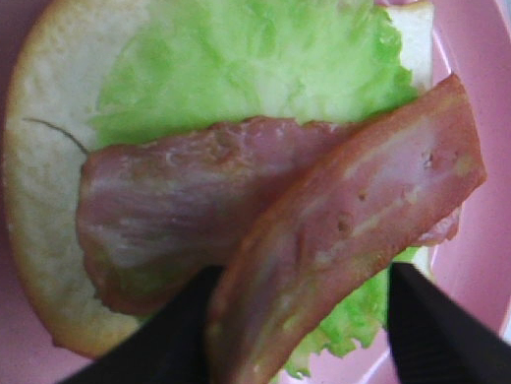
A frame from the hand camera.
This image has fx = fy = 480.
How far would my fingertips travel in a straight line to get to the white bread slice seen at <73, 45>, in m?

about 0.080m

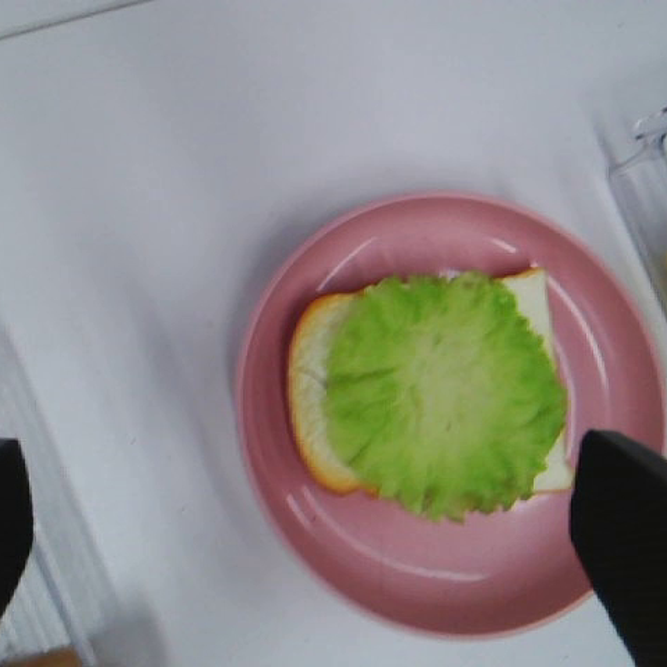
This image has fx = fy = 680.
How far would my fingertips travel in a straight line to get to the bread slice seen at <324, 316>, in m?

about 0.196m

